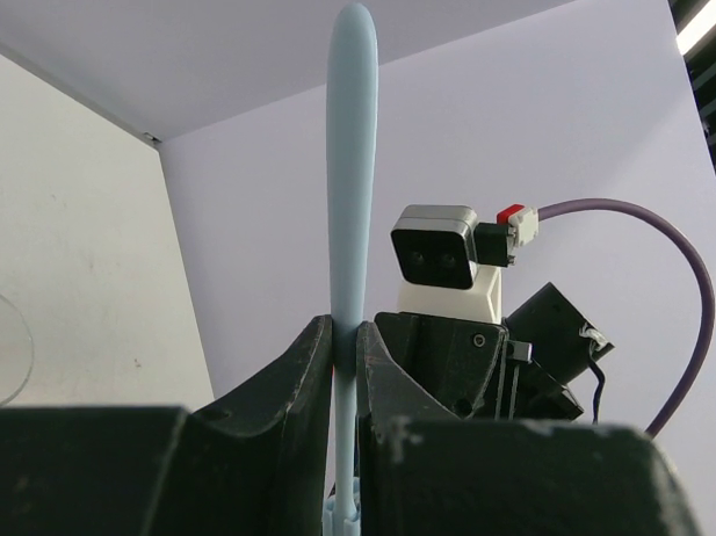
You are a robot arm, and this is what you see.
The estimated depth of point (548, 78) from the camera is 77.3 cm.
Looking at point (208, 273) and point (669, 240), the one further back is point (208, 273).
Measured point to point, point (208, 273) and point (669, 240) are 77.9 cm apart.
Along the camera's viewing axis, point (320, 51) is 76.0 cm out.
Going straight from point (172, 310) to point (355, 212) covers 69.1 cm.
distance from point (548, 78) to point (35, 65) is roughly 76.9 cm
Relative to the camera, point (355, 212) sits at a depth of 10.9 cm.
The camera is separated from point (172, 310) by 72.9 cm.
